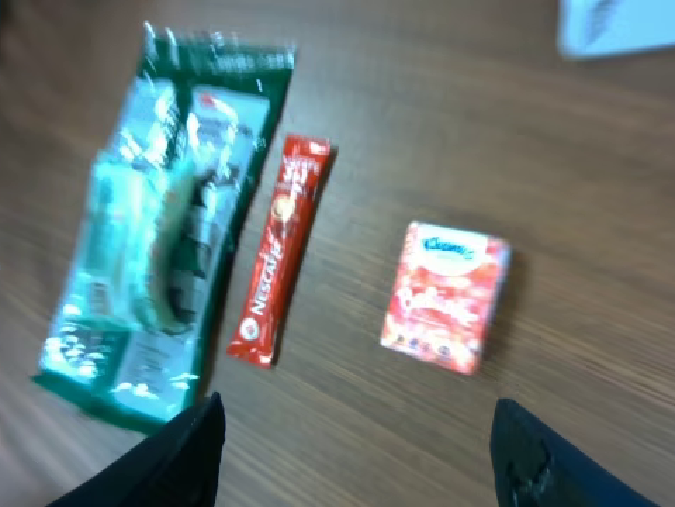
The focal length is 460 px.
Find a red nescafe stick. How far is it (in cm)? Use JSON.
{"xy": [307, 152], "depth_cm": 30.6}
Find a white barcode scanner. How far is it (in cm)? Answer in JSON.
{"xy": [606, 27], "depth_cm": 23.5}
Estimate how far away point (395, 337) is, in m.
0.254
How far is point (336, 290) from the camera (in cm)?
29.8
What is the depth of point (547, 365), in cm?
25.2
